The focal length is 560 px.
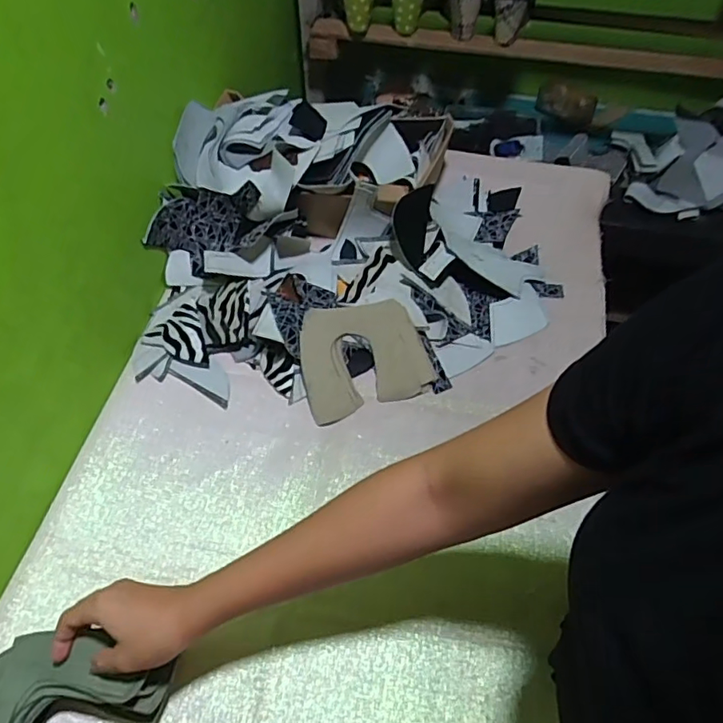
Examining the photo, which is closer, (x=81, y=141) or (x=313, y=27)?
(x=81, y=141)

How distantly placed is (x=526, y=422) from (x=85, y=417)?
503 mm

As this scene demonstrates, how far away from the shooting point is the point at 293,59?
1.309 m

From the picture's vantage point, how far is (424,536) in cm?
40.2

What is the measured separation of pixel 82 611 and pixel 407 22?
102.1 centimetres

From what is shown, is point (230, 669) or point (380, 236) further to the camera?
point (380, 236)

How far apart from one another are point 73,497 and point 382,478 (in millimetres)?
382

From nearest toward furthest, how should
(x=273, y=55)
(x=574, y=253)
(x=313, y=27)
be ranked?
(x=574, y=253) → (x=313, y=27) → (x=273, y=55)

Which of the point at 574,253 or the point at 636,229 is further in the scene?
the point at 636,229

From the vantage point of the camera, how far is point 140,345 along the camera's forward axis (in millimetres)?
729

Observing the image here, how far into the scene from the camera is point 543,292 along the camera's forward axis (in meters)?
0.812

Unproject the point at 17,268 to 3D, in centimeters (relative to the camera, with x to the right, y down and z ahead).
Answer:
(-31.3, -8.5, 51.5)

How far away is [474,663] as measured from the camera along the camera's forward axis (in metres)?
0.532

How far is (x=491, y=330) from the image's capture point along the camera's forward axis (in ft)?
2.481

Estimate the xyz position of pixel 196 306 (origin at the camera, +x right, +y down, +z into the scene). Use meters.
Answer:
(-0.220, -0.073, 0.753)

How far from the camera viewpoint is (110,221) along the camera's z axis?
2.119ft

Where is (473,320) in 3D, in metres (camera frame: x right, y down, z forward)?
(0.151, -0.056, 0.767)

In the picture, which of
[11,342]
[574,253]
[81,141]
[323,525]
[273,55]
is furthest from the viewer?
[273,55]

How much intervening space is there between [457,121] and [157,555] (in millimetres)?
1037

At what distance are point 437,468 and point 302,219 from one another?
507mm

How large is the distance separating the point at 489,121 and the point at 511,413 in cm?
103.2

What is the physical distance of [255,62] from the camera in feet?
4.168

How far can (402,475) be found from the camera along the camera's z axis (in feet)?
1.377
